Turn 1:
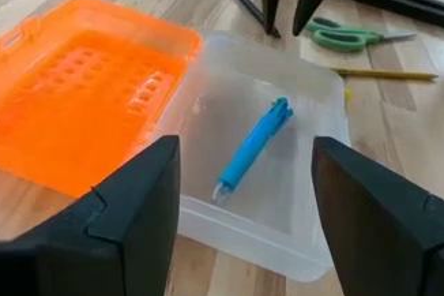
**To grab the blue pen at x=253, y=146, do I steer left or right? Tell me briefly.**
Easy: right.

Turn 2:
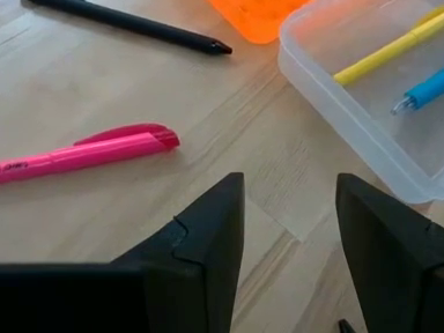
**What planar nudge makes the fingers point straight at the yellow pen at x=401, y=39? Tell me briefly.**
Translate 8.8 cm to the right and 2.4 cm up.

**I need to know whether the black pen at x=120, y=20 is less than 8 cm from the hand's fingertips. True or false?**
False.

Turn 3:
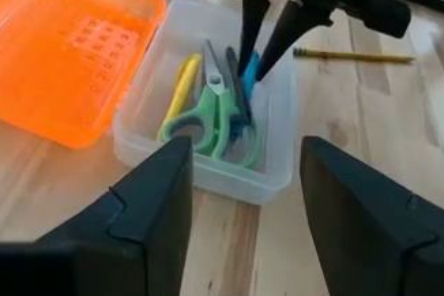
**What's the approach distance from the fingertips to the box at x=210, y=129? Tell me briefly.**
Around 21.3 cm forward.

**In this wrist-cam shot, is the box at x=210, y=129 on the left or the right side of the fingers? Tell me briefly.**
Left!

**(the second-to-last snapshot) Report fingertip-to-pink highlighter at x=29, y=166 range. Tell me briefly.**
14.5 cm in a straight line.

